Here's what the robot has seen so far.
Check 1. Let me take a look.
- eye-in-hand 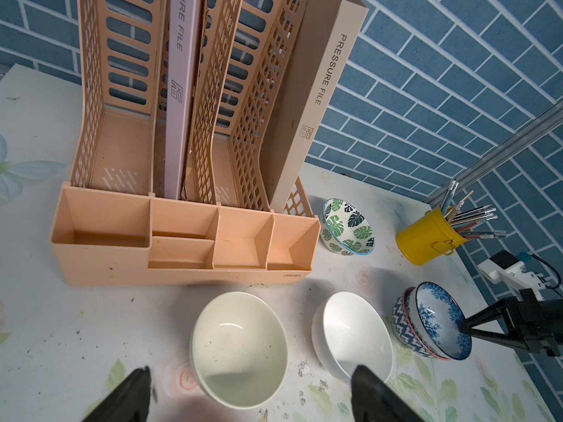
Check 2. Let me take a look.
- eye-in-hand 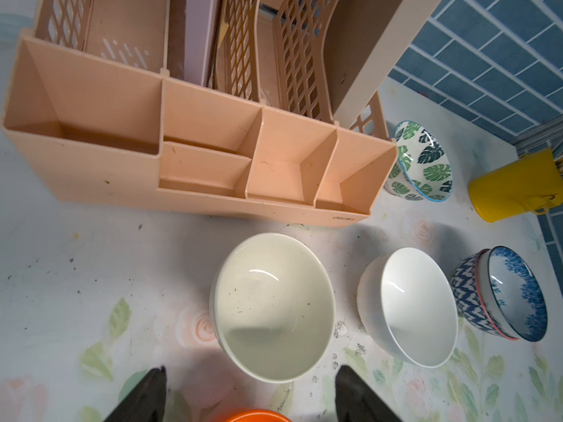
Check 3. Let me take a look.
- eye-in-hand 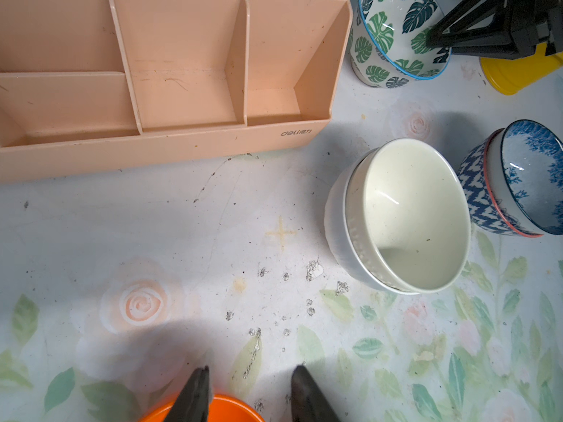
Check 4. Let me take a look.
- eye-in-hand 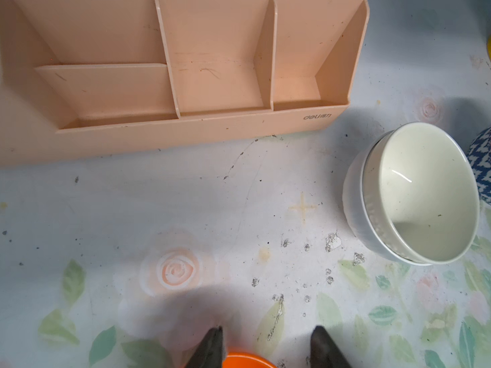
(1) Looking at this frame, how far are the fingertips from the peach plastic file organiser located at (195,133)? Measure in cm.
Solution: 16.0 centimetres.
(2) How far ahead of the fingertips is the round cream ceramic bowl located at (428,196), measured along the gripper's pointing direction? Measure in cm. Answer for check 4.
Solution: 14.3 centimetres.
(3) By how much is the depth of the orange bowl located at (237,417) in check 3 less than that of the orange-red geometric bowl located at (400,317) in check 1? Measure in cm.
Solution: 25.8 centimetres.
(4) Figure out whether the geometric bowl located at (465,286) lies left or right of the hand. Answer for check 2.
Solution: Right.
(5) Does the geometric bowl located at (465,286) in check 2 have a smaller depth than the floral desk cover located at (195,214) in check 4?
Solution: Nope.
